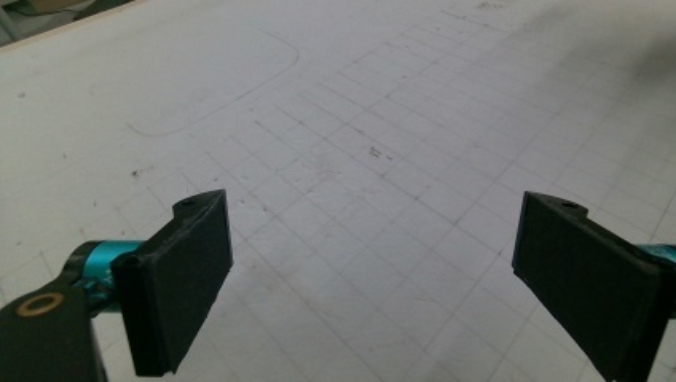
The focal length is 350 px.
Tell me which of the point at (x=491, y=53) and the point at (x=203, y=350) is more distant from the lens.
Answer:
The point at (x=491, y=53), it's more distant.
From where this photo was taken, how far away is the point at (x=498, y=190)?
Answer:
About 18.8 centimeters.
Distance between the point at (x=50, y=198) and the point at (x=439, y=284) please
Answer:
About 22.1 centimeters, straight-line.
